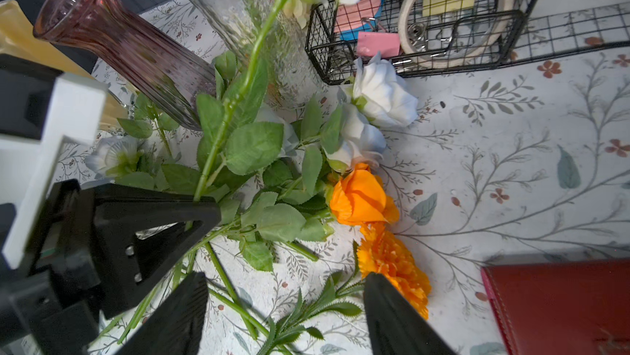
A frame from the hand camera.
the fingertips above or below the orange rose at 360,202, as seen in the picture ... Below
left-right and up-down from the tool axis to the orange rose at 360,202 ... Right: 2.4 inches, down: 2.0 inches
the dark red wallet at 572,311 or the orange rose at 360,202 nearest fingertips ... The orange rose
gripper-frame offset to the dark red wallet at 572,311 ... Right: 7.4 inches, down: 3.0 inches, forward: 1.5 inches
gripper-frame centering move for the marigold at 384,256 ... Right: 3.0 inches, down: 2.9 inches
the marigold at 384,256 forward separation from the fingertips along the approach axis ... 3.1 inches
